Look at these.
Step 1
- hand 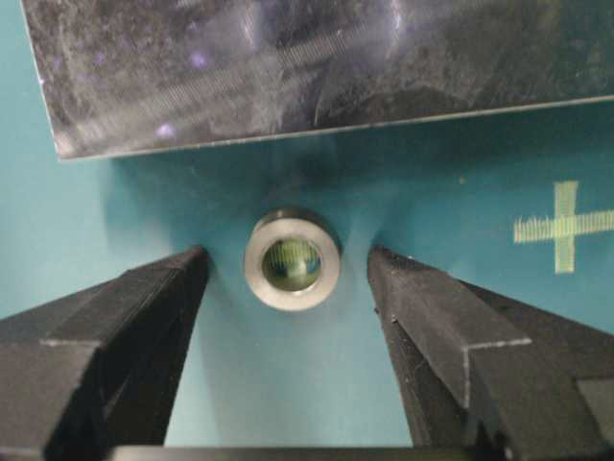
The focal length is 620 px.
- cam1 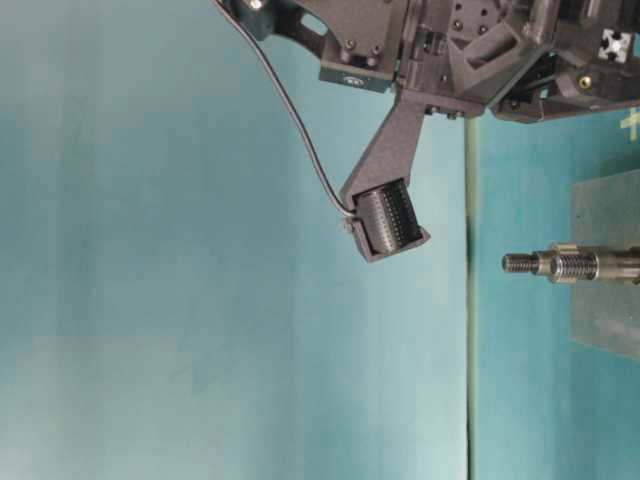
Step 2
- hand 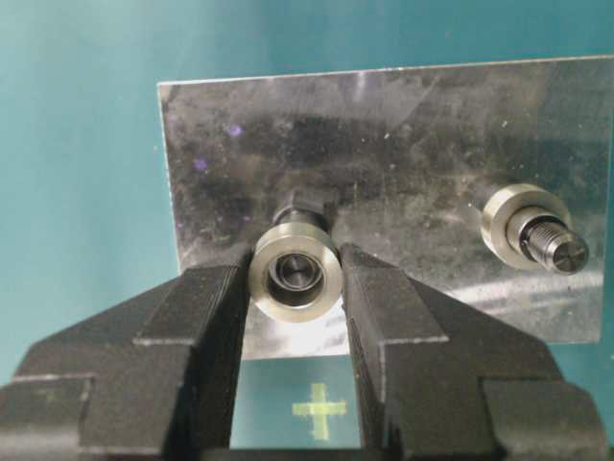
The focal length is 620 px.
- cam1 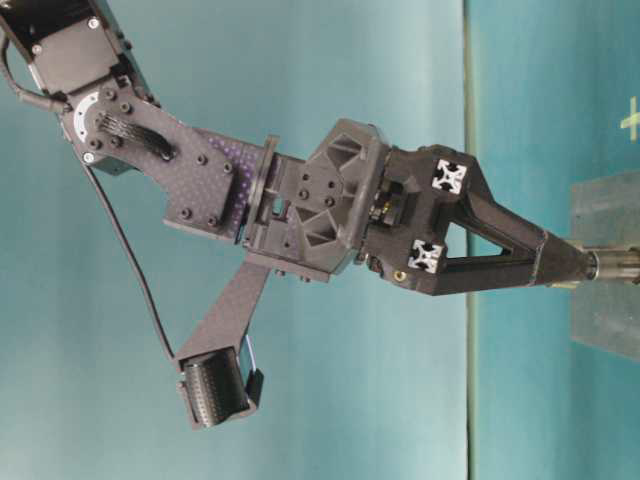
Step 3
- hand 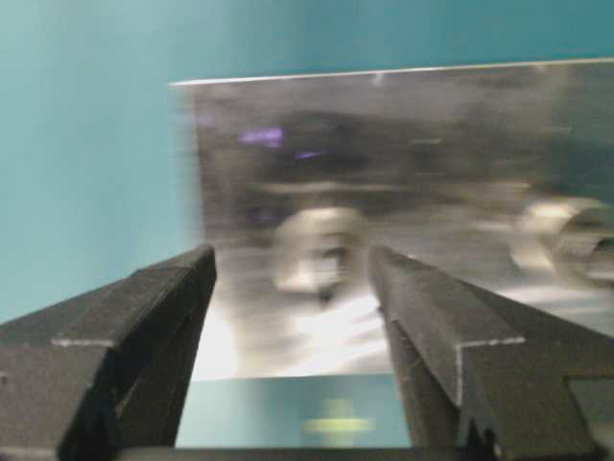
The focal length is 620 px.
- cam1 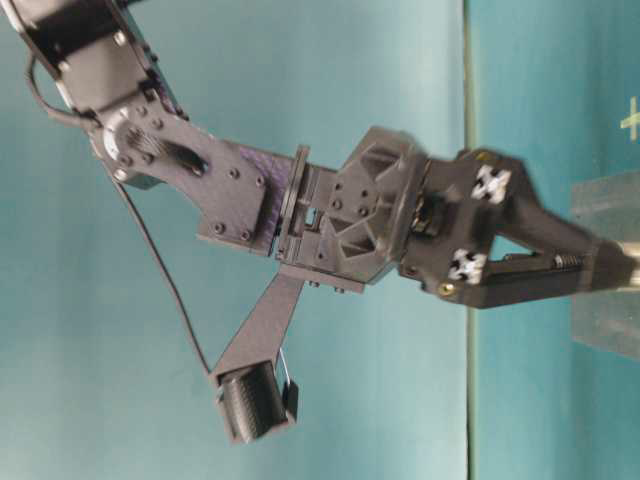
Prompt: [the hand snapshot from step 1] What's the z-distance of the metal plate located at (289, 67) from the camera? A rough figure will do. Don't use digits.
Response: One hundred twenty-seven millimetres

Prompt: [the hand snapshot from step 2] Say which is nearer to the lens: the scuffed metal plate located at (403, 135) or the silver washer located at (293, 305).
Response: The silver washer

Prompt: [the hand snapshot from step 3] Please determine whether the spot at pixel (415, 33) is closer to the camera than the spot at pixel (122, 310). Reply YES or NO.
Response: NO

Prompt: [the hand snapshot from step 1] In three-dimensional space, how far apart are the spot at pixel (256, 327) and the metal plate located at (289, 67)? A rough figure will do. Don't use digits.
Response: Seventy-seven millimetres

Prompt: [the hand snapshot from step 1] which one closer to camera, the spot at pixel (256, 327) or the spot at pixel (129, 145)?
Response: The spot at pixel (129, 145)

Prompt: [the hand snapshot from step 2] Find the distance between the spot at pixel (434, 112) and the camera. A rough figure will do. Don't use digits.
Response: Two hundred four millimetres

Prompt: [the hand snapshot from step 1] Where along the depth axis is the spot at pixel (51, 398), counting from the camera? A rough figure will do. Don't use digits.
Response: Eighty millimetres

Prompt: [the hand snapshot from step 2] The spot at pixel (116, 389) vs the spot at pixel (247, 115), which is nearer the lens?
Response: The spot at pixel (116, 389)

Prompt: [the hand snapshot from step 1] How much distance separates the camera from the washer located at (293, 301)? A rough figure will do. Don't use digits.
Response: One hundred sixty-one millimetres

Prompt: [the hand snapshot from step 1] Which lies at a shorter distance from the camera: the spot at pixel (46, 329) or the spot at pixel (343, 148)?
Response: The spot at pixel (46, 329)

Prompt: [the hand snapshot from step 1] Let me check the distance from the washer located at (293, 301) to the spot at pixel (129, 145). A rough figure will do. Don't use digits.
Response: Fifty-seven millimetres

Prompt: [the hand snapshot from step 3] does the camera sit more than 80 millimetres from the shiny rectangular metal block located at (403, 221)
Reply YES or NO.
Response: YES

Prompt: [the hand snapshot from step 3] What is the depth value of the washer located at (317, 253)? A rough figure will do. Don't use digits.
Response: Two hundred millimetres

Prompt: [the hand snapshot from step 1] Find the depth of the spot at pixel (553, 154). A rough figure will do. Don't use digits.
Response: One hundred fifty-seven millimetres

